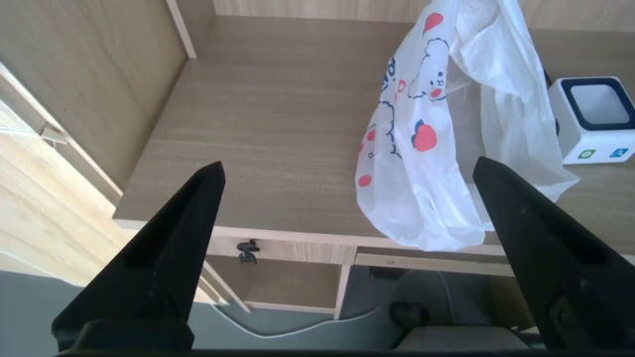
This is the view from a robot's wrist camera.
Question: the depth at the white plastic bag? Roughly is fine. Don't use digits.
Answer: five hundred fourteen millimetres

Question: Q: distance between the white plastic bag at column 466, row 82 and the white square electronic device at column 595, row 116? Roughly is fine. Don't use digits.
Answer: one hundred seventy-two millimetres

